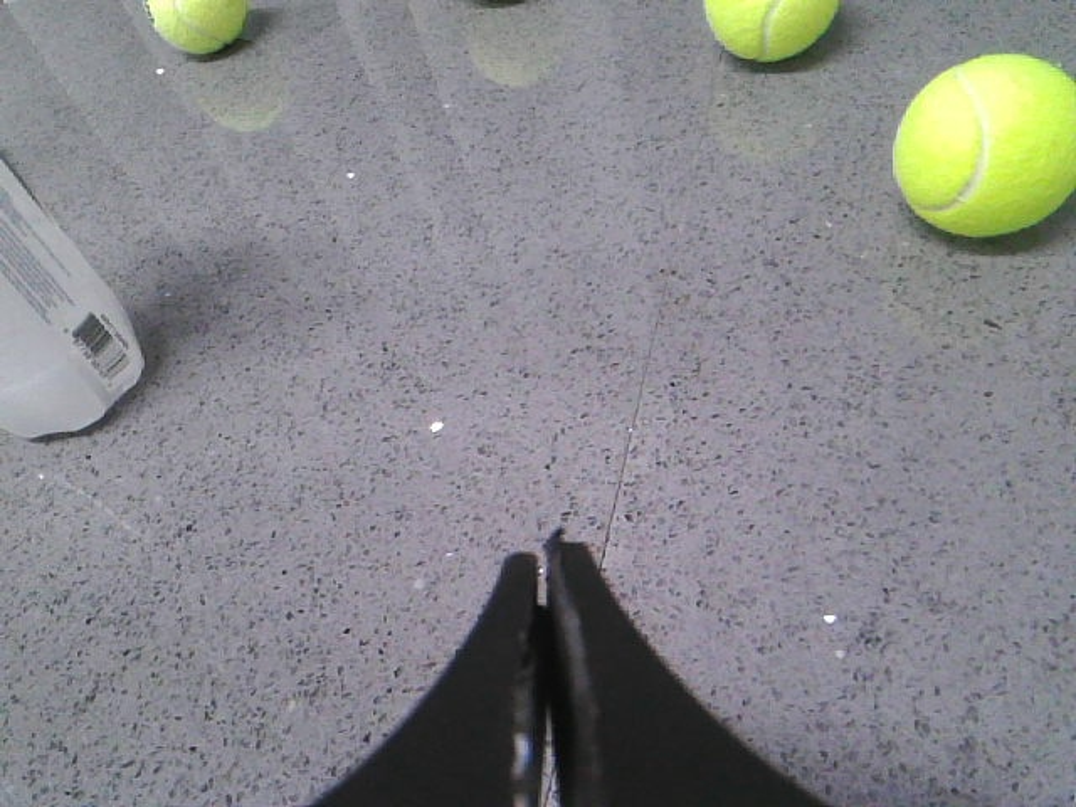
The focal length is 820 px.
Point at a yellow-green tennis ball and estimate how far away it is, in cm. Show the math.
Position in the image: (984, 147)
Edge pixels: (984, 56), (984, 236)
Span in pixels = 236 - 56 = 180 px
Physical span: about 6.4 cm
Depth = focal length * physical span / span in pixels = 820 * 6.4 / 180 = 29.2 cm
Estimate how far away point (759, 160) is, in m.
0.394
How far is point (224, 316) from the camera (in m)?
0.410
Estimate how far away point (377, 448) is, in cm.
32.8
